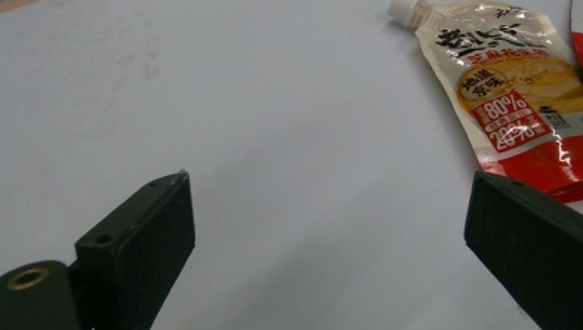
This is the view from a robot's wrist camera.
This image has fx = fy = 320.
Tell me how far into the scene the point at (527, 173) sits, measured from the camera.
14.1 cm.

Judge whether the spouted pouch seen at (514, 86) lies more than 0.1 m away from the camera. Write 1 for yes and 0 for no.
1

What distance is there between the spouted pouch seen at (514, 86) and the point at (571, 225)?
13.0 cm.

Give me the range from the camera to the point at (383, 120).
18.4 cm.

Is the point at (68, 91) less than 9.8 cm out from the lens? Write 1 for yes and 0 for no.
0

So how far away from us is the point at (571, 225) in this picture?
6.3 cm.

